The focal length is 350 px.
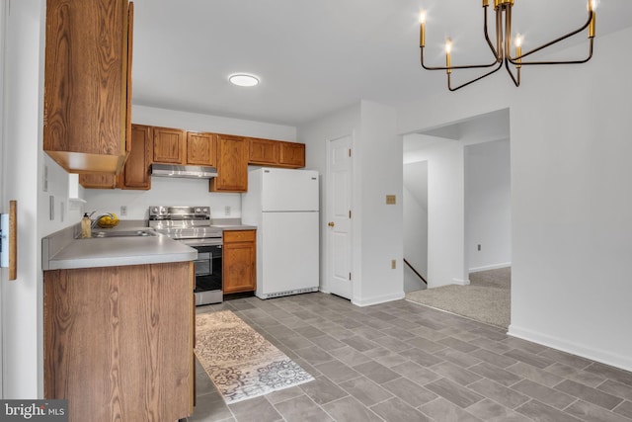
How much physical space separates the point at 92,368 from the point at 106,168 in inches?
47.6

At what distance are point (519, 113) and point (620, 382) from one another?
215cm

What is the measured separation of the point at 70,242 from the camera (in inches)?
84.6

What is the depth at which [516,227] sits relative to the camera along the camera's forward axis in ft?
10.2

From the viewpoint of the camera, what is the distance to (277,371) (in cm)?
241

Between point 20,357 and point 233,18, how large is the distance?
221 centimetres

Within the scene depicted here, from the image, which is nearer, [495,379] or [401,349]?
[495,379]

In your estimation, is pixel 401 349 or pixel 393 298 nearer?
pixel 401 349

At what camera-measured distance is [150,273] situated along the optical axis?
1659 mm

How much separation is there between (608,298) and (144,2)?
12.4ft

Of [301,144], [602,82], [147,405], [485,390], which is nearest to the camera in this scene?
[147,405]

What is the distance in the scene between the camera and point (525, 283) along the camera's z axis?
305cm

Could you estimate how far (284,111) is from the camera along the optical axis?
4559mm

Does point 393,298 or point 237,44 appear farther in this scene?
point 393,298

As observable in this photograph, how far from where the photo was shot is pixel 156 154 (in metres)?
4.22

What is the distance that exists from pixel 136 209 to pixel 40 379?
10.8 ft

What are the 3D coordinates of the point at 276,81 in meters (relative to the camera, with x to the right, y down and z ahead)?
(-0.40, -1.30, 3.52)

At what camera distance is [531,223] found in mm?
3012

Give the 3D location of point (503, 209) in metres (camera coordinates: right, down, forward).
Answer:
(3.51, -0.04, 6.55)

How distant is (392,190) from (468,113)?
49.0 inches

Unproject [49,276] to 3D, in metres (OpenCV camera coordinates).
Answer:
(-1.12, 0.27, 1.47)

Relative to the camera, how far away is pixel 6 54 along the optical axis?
127 cm

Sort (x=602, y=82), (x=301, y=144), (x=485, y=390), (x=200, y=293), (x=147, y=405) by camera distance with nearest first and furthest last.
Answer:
(x=147, y=405) < (x=485, y=390) < (x=602, y=82) < (x=200, y=293) < (x=301, y=144)
